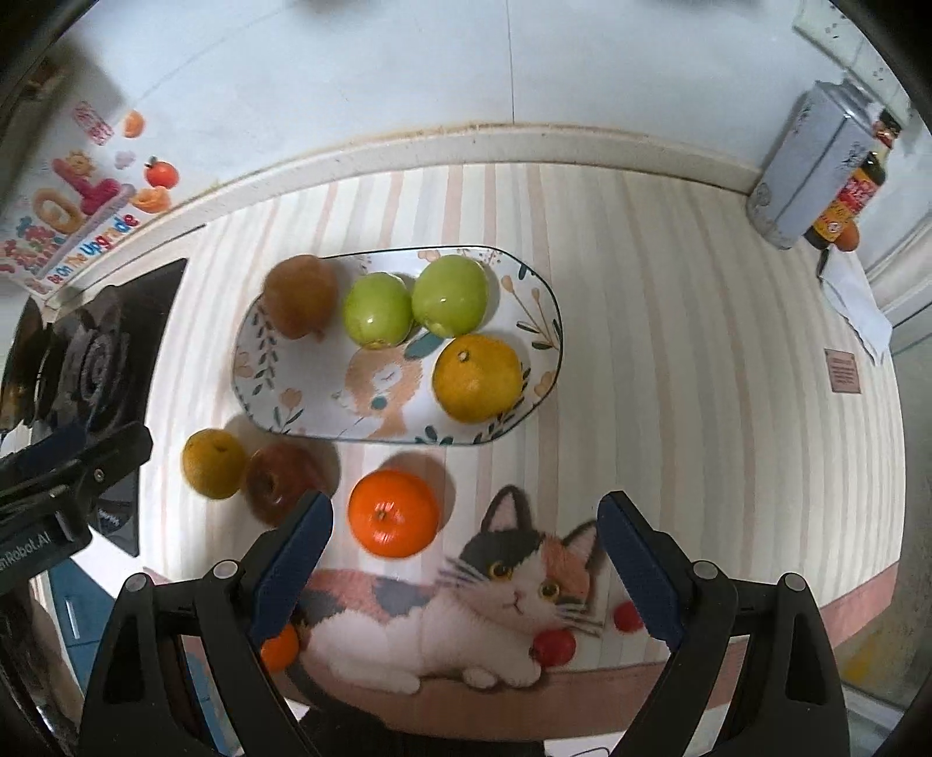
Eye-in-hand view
Q1. Report x, y, z in cm for the yellow citrus, relative to the camera, with axes x right, y down, z forward.
A1. (0.8, -1.1, 20.9)

Q2. Could you estimate the x, y, z coordinates of the reddish-brown apple relative to the camera? I'd like them in cm, and the axes are x right, y down, z forward.
A2. (-12.2, -7.5, 24.4)

Q3. Write the position of the printed cat relative to the camera as x, y, z, in cm, using the axes x right, y down, z forward.
A3. (3.6, 14.0, 23.3)

